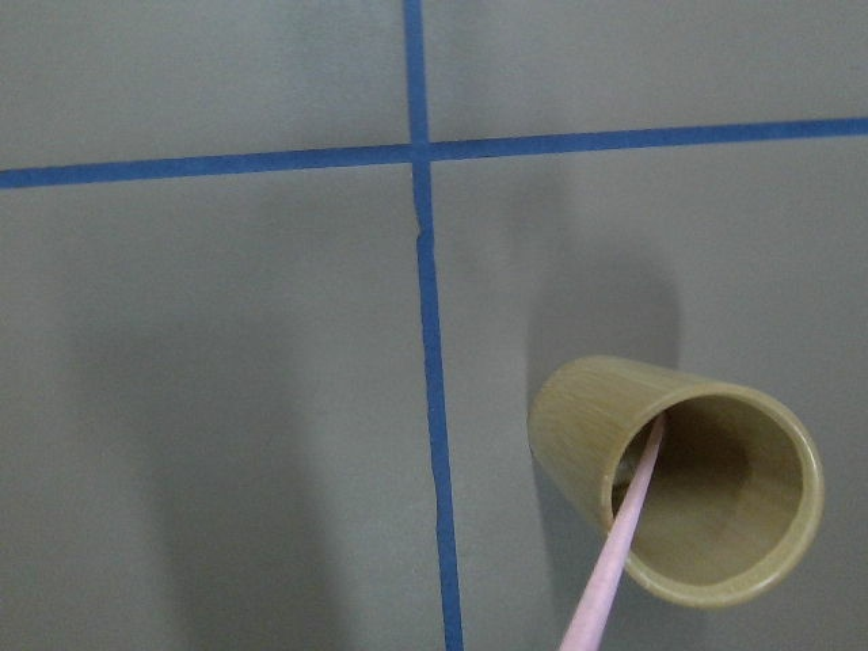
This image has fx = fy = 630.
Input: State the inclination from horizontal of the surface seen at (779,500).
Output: Roughly 88°
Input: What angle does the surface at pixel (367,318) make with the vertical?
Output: Roughly 90°
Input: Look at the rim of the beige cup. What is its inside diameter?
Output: Roughly 0.074 m
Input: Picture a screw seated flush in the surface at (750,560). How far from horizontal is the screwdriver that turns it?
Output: Roughly 2°
